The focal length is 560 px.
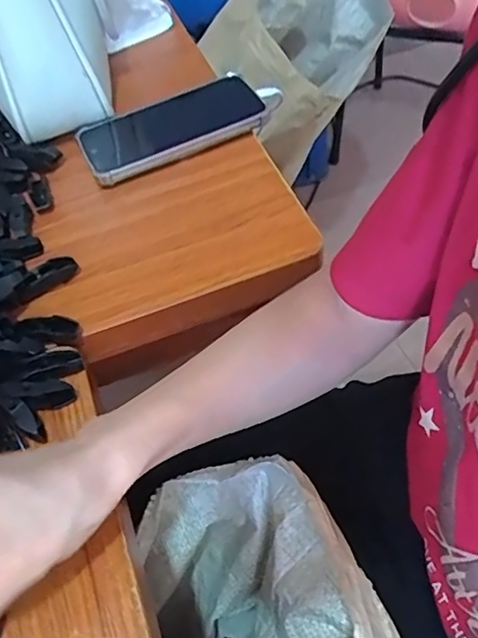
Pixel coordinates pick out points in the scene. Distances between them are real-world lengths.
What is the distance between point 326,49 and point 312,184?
0.44 metres

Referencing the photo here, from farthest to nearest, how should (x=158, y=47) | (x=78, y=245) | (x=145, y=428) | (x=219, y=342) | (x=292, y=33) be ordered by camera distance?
(x=292, y=33) > (x=158, y=47) > (x=78, y=245) > (x=219, y=342) > (x=145, y=428)

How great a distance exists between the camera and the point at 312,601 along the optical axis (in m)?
0.35

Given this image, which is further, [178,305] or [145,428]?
[178,305]

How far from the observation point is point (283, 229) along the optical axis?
1.514 ft

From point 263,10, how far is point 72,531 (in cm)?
83.1

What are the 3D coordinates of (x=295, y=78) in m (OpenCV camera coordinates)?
(0.072, -0.293, 0.778)

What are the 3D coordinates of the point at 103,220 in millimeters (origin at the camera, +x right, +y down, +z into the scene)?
(-115, -79, 501)

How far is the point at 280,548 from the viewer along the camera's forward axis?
1.281ft

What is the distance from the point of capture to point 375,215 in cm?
34.1

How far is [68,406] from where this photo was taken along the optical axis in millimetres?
375

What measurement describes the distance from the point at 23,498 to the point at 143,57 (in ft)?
1.83

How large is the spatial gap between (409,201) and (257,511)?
25.4 centimetres

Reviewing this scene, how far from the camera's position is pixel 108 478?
0.878 ft

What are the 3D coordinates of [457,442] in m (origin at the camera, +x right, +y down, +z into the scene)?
(0.121, 0.069, 0.301)

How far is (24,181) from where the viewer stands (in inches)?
21.15

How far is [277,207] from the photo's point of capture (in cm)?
48.2

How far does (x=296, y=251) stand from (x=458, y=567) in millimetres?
254

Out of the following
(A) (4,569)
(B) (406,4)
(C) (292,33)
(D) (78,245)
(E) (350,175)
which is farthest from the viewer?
(E) (350,175)

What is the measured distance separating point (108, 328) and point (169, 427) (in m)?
0.15

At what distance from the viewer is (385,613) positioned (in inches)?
12.56

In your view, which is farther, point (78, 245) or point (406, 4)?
point (406, 4)

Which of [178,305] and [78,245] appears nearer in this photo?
[178,305]
